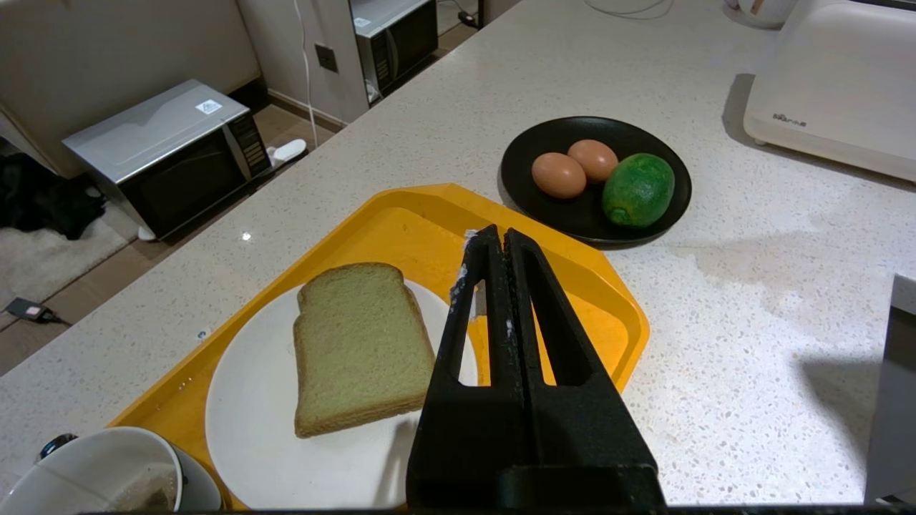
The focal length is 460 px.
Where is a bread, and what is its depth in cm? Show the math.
Pixel: (363, 351)
Endpoints: (296, 358), (425, 328)
Size in the image = sqrt((425 - 296)^2 + (358 - 328)^2) = 132 px
Real size ≈ 10.1 cm
Distance from the camera = focal length * real size / size in the image = 460 * 10.1 / 132 = 35.2 cm
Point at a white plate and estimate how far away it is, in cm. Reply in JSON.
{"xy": [338, 469], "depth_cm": 31.4}
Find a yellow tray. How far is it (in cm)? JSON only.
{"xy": [402, 231], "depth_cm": 46.3}
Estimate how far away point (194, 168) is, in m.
1.477
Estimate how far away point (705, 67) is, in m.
0.661
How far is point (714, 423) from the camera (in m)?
0.346
